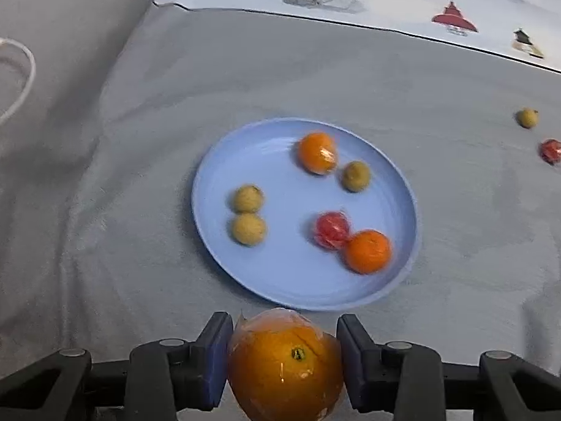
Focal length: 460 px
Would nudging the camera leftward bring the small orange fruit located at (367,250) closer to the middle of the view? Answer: No
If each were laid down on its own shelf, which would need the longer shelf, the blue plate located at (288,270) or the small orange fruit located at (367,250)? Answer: The blue plate
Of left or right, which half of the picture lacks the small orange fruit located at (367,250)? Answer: Left
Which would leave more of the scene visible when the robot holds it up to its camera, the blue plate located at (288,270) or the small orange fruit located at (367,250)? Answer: The small orange fruit
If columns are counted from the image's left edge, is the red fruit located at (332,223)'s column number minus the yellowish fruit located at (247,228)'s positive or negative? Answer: Positive
